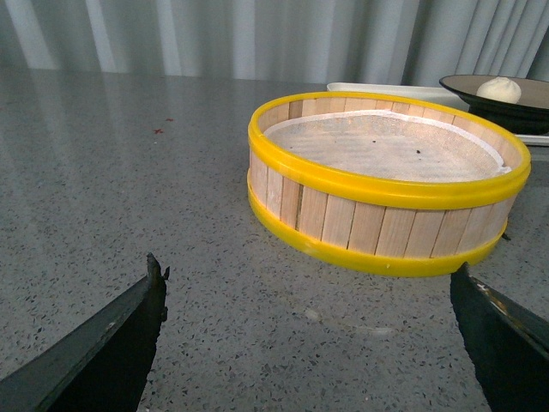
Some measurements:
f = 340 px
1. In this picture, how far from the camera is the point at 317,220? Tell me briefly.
21.8 centimetres.
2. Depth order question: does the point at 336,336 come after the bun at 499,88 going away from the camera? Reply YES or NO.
NO.
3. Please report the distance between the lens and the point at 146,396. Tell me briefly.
15.0 centimetres.
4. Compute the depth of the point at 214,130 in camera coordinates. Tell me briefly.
About 44.6 centimetres from the camera.
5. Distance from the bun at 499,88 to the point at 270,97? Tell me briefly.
35.1 centimetres or so.
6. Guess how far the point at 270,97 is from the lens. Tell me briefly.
Maybe 61.7 centimetres.
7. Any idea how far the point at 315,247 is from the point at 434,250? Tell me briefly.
My estimate is 7.4 centimetres.
